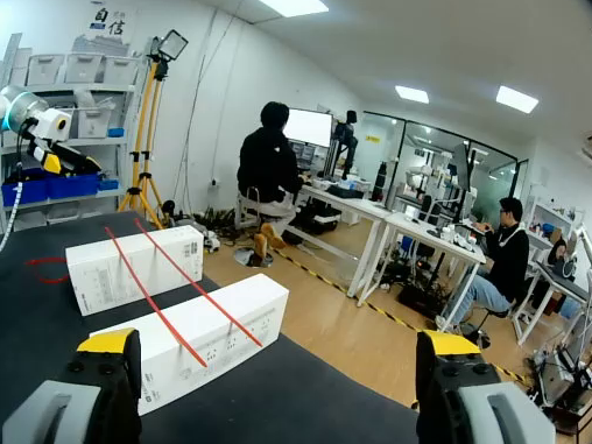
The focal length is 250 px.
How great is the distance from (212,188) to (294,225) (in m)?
1.145

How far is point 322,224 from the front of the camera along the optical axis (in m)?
3.297

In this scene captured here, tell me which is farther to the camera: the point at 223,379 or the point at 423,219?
the point at 423,219

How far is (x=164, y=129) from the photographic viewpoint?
2150 mm

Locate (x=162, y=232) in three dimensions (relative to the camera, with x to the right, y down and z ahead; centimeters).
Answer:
(-26.3, 2.0, 43.5)

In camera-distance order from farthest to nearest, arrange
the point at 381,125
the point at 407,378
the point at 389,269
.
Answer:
the point at 381,125
the point at 389,269
the point at 407,378

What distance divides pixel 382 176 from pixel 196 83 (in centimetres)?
382.5

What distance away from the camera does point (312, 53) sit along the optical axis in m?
3.231

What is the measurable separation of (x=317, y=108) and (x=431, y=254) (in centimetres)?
309.6

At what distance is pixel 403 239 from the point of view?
2.948 m

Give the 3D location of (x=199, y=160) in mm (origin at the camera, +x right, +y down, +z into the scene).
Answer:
(-1109, -727, 2646)

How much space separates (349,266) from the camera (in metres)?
2.519

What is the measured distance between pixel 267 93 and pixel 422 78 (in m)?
2.403

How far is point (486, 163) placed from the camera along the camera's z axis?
420.3 cm

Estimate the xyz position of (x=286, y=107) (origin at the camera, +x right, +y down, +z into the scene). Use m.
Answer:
(-0.061, -0.824, 1.639)

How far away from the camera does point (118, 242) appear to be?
353mm

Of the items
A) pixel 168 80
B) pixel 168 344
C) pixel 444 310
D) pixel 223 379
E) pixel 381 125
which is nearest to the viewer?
pixel 168 344

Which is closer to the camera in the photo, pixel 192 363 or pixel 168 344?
pixel 168 344

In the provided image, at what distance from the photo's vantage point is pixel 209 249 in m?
2.142

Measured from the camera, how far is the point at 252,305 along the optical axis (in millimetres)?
307

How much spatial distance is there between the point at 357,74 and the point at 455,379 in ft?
15.270

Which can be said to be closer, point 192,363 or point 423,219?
point 192,363

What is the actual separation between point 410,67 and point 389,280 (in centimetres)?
291.7
